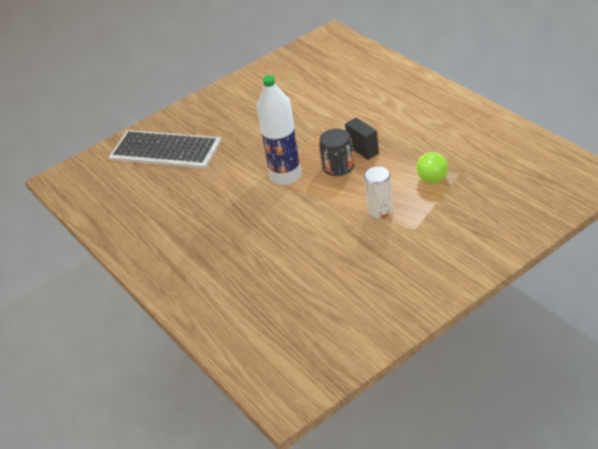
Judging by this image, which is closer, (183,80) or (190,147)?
(190,147)

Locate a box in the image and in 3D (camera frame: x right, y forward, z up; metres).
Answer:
(363, 137), at (0.172, 2.510, 0.232)

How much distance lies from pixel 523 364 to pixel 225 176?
1032mm

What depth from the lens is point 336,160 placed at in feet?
8.106

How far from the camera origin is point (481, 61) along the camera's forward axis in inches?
155.47

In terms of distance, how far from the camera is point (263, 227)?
240.0cm

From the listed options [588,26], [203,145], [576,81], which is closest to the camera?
[203,145]

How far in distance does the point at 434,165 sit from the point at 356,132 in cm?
25.3

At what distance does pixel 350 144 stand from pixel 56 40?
100.90 inches

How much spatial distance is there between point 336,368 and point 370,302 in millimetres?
202

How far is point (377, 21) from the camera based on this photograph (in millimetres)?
4305

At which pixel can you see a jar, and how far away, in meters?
[336, 152], 2.455 meters

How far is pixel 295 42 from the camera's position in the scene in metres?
3.057

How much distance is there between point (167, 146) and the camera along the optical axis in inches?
106.12

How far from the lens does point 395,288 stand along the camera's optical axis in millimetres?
2181

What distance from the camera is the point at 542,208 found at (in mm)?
2319

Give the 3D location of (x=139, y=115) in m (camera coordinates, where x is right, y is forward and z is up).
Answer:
(-0.678, 3.980, 0.463)

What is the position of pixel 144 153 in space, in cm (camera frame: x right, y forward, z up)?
(-44.3, 267.8, 20.2)

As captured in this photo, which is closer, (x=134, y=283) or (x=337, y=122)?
(x=134, y=283)
